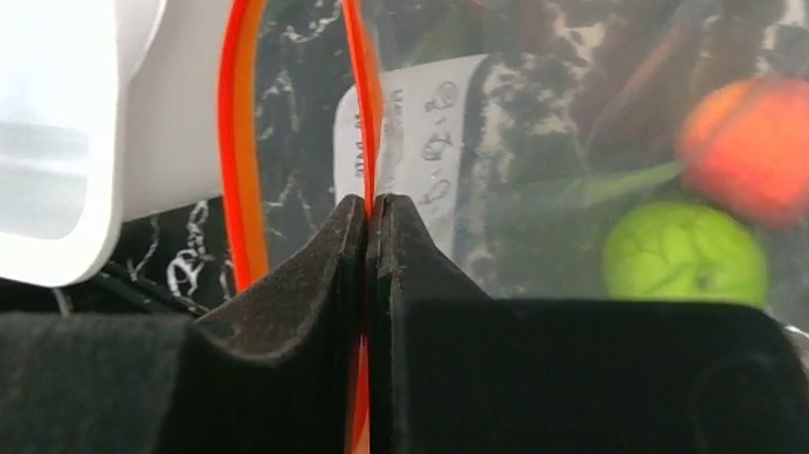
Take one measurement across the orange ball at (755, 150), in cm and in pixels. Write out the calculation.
Physical size: about 6.7 cm
Edges: (735, 211), (778, 81)
Size in the image = sqrt((778 - 735)^2 + (211 - 81)^2) = 137 px
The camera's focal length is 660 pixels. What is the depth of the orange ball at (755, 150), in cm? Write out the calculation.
Depth = focal length * physical size / size in the image = 660 * 6.7 / 137 = 32.3 cm
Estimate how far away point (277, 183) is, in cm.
43.6
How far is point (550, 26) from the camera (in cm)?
36.1
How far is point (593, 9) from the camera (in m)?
0.352
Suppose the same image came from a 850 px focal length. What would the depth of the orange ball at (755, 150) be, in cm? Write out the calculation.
Depth = focal length * physical size / size in the image = 850 * 6.7 / 137 = 41.6 cm
